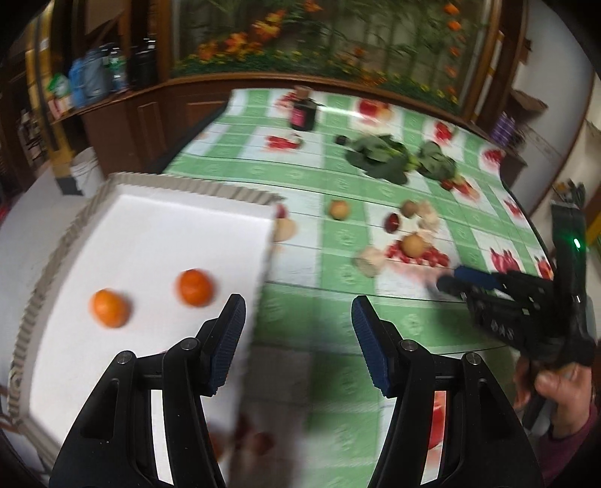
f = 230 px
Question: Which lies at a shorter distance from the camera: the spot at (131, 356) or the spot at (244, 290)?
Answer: The spot at (131, 356)

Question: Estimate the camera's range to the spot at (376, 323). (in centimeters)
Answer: 9.0 centimeters

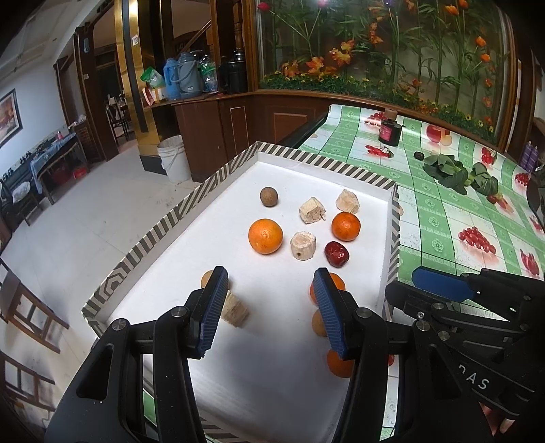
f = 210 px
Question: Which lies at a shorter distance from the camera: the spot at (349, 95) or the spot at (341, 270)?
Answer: The spot at (341, 270)

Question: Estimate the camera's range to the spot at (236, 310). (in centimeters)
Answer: 14.6 centimeters

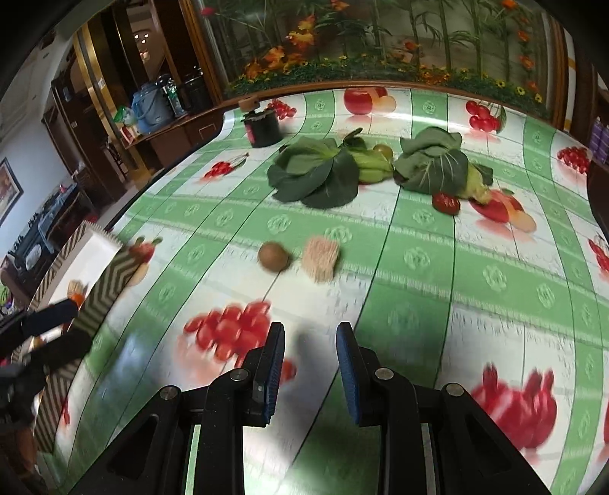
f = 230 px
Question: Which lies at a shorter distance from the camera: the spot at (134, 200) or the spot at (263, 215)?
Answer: The spot at (263, 215)

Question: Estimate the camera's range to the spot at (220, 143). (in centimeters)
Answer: 43.3 centimeters

